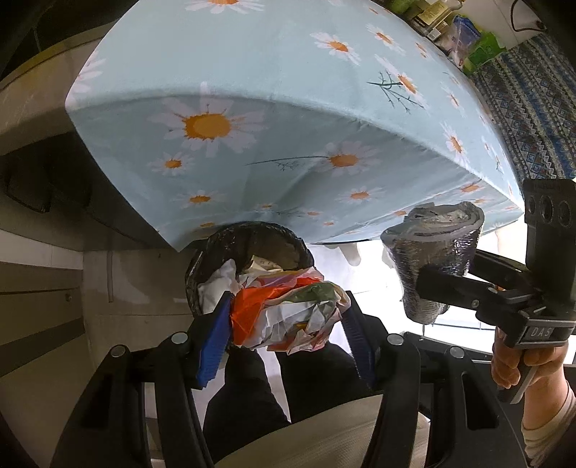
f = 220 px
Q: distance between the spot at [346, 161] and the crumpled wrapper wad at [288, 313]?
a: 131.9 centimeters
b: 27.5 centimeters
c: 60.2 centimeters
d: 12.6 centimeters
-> d
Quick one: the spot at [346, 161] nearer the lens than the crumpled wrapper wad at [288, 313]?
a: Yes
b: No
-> b
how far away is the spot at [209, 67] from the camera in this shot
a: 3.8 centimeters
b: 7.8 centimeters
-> b
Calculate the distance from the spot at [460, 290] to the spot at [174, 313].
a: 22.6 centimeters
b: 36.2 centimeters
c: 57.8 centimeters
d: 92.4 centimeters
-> d
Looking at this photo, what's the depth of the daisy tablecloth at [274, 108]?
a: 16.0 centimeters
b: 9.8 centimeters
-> b
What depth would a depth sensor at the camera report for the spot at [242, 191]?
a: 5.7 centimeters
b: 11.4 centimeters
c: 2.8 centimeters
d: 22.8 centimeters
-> d
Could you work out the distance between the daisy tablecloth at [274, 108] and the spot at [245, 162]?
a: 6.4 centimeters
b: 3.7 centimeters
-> a
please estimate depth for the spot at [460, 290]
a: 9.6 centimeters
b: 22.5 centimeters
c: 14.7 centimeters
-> a
